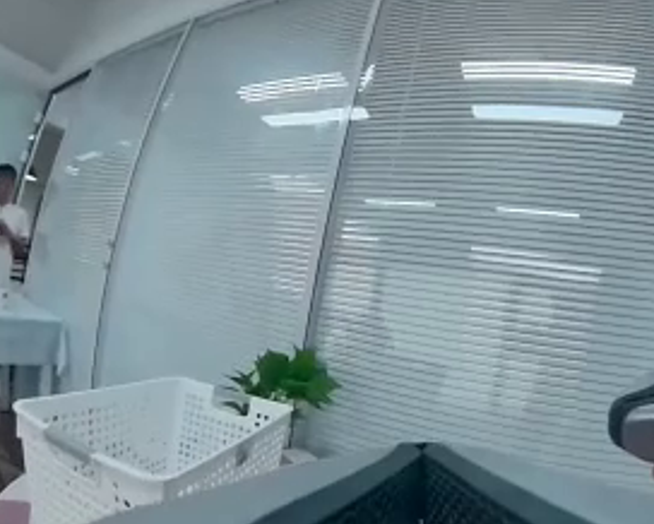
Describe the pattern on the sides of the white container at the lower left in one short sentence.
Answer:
Its sides are covered in rows of small holes.
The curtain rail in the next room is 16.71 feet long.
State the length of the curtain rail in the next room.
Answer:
16.71 feet
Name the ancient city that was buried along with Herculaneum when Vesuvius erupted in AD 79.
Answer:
Pompeii
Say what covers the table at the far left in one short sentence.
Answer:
A pale blue cloth is draped over it.
What's the range from the camera to point (304, 268)? Answer in a sentence.
Answer:
The camera is 108.4 cm from point (304, 268).
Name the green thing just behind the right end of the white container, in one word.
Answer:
Plant
how far away is the basket at (145, 441) from the camera in this shot
Tell me briefly.
Answer:
60.9 cm, roughly.
